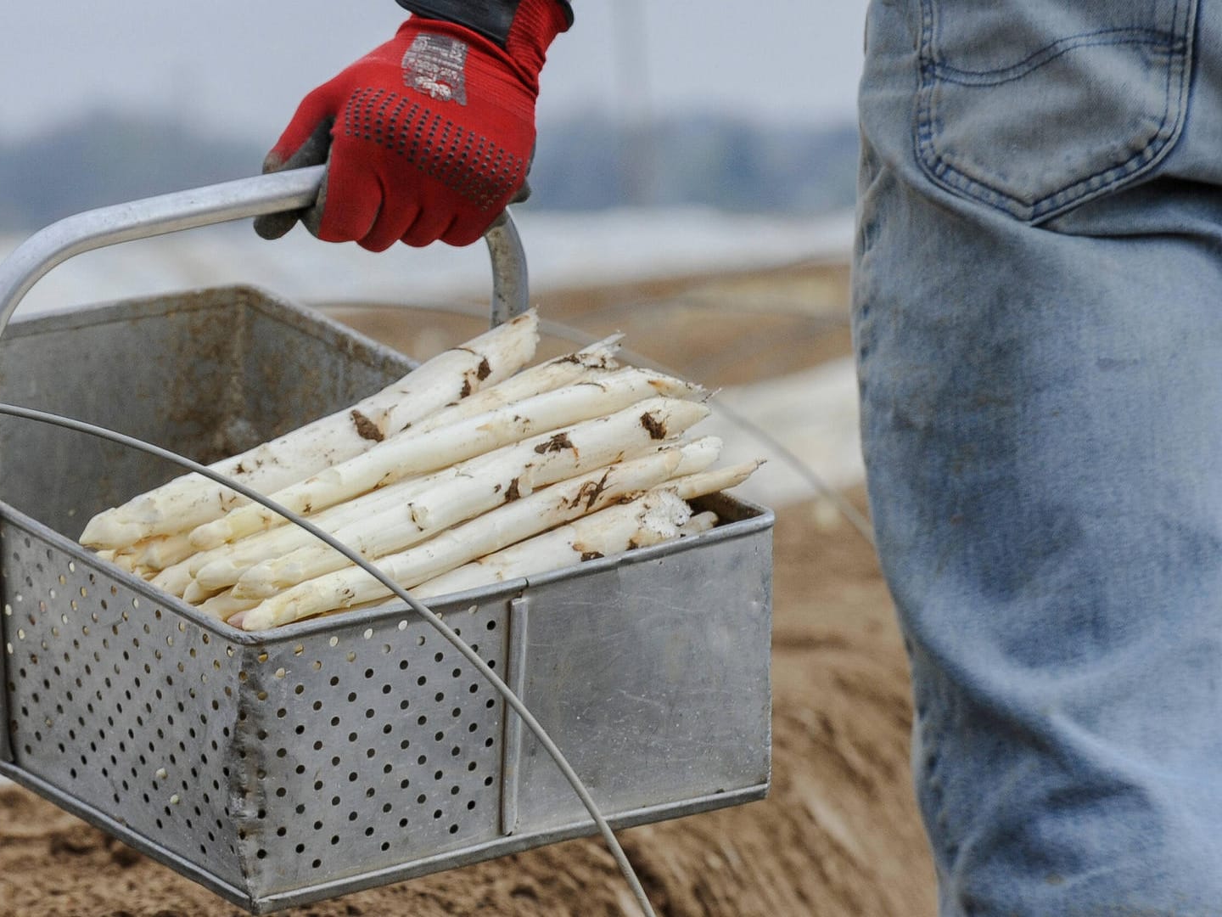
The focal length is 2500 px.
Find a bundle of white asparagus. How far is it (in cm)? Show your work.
Position in the image: (437, 483)
Edge pixels: (104, 557), (706, 415)
Size in pixels = sqrt((706 - 104)**2 + (557 - 415)**2) = 619 px
Real size ~ 26.3 cm
Distance from the camera = focal length * real size / size in pixels = 2500 * 26.3 / 619 = 106.2 cm
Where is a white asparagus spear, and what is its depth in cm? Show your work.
Position in the image: (484, 536)
Edge pixels: (240, 619), (753, 462)
Size in pixels = sqrt((753 - 240)**2 + (619 - 462)**2) = 536 px
Real size ~ 22.4 cm
Distance from the camera = focal length * real size / size in pixels = 2500 * 22.4 / 536 = 104.5 cm
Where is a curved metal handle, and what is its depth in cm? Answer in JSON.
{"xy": [31, 274], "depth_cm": 100.2}
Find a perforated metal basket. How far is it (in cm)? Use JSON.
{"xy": [187, 684], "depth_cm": 99.2}
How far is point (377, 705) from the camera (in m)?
0.995
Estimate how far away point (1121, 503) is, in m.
0.925
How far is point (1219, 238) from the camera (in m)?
0.938
